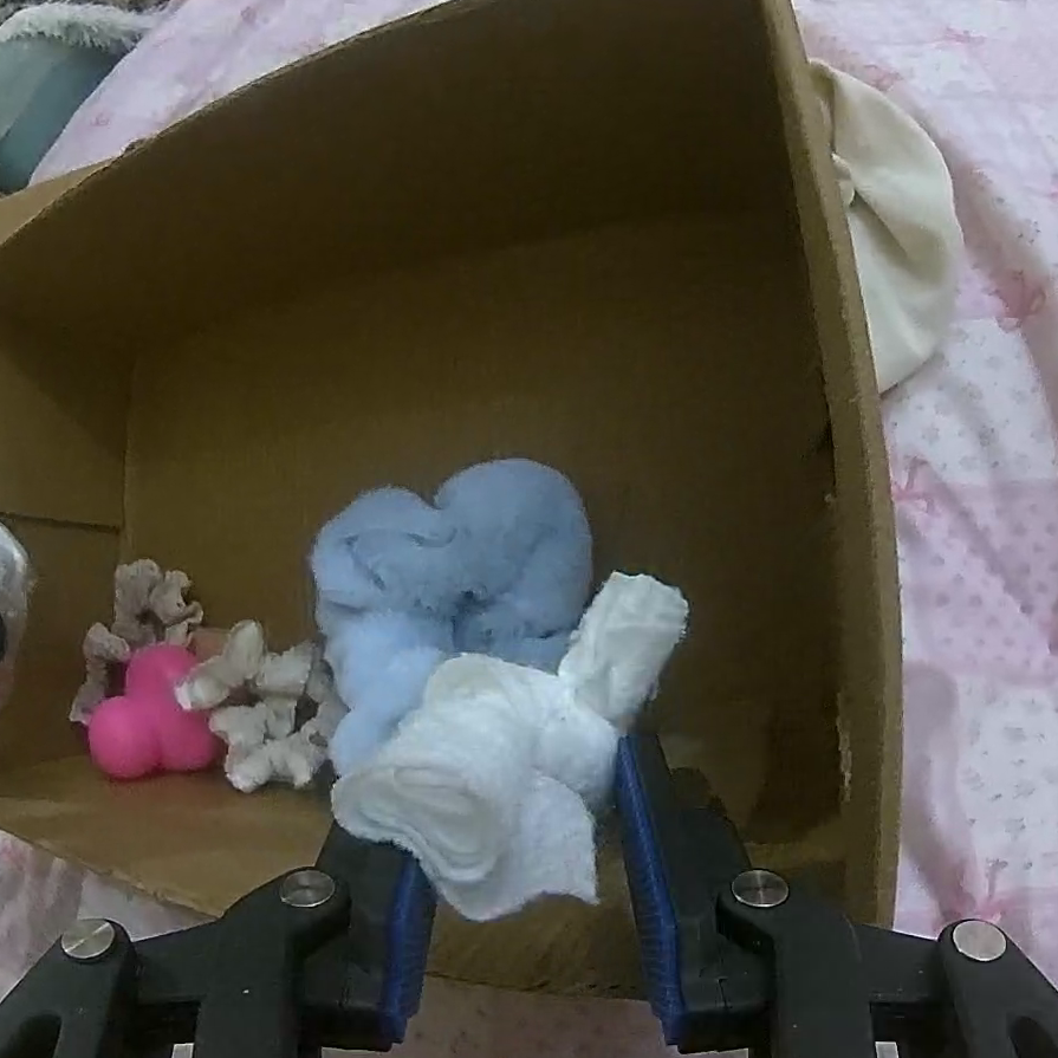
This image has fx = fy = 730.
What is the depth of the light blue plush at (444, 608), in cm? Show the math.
Actual size ≈ 7.1 cm
Endpoints: (321, 639), (592, 572)
Apparent size = √((592 - 321)² + (639 - 572)²) = 279 px
Distance = focal length × actual size / apparent size = 730 × 7.1 / 279 = 18.6 cm
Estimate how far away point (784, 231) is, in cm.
18.6
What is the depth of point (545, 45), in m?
0.126
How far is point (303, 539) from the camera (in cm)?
24.1
